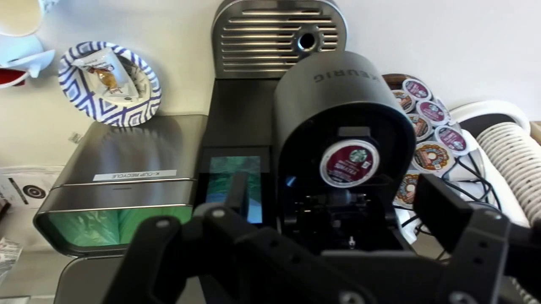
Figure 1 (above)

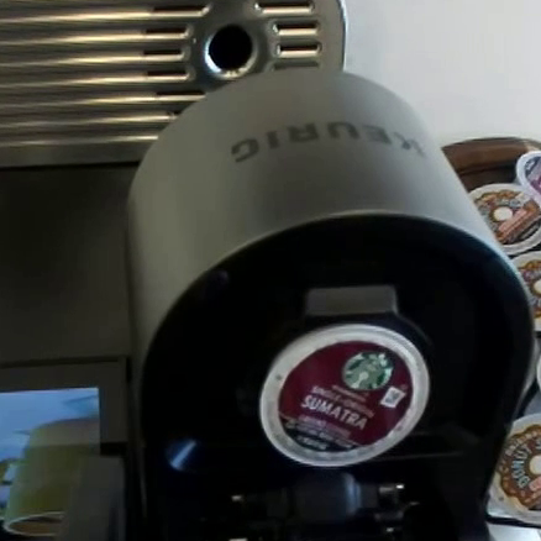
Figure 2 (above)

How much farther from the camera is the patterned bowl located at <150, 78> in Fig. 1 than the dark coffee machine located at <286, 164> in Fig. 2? 9.1 inches
